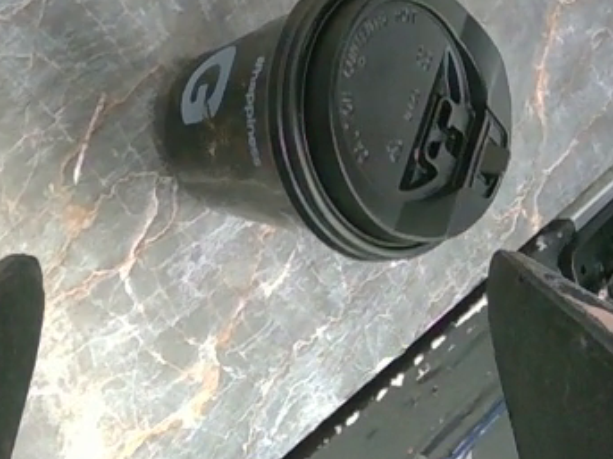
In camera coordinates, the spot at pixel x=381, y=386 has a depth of 382 millimeters.
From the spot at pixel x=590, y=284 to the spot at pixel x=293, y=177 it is 328 millimeters.
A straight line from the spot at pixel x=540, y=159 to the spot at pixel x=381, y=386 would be 175 millimeters long.
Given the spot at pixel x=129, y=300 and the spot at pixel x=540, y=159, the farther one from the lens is the spot at pixel x=540, y=159.
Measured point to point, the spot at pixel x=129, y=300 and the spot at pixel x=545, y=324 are 199 millimeters apart.
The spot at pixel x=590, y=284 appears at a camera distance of 486 millimeters.
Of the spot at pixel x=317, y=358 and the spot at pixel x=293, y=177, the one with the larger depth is the spot at pixel x=317, y=358.
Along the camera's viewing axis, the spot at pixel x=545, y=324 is 119 millimeters out.
